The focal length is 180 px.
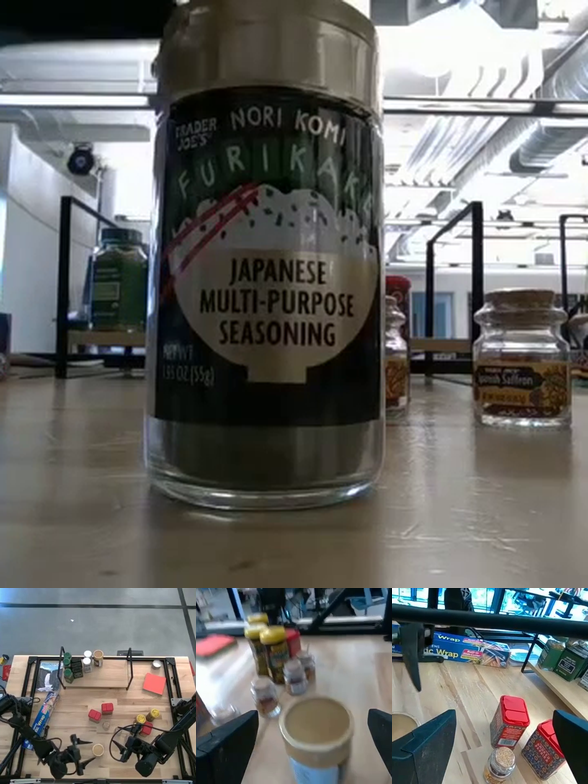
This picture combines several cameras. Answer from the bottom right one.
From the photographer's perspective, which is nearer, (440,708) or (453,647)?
(440,708)

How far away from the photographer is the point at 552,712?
45.2 cm

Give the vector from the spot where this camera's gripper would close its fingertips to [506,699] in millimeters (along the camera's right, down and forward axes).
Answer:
(19, 6, 207)

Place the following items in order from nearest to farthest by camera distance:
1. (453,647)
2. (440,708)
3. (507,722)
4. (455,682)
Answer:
(507,722) → (440,708) → (455,682) → (453,647)

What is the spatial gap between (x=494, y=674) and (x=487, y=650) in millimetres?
73

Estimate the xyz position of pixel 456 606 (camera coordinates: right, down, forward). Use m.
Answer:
(-0.099, -0.234, 0.519)

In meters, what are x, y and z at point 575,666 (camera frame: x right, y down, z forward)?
(0.228, -0.053, 0.470)

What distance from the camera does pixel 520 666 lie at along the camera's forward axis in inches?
23.41

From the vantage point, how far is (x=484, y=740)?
336 mm

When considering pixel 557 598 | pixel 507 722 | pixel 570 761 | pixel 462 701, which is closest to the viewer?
pixel 570 761

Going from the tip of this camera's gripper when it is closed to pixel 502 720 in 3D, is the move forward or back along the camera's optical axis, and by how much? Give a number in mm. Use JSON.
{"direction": "forward", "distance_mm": 178}

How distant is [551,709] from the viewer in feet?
1.512

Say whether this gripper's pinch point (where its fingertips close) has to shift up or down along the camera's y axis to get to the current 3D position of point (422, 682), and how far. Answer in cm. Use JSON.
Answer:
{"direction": "up", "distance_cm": 2.7}

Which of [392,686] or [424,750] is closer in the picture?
[424,750]

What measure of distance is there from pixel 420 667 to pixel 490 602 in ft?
9.517

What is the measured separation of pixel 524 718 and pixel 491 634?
486mm

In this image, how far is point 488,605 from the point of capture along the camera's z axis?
306.5 cm

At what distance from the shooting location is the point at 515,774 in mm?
298

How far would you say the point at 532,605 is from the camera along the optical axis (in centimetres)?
341.2

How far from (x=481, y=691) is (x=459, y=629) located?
0.859 ft

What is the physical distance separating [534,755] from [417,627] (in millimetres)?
274

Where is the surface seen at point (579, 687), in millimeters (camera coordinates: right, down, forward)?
(250, 4, 495)

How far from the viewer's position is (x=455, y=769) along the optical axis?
28.0 centimetres

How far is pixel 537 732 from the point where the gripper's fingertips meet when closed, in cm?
20.6

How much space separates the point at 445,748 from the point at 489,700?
1.113ft

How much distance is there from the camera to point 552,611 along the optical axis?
362.2cm

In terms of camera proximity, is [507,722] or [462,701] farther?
[462,701]
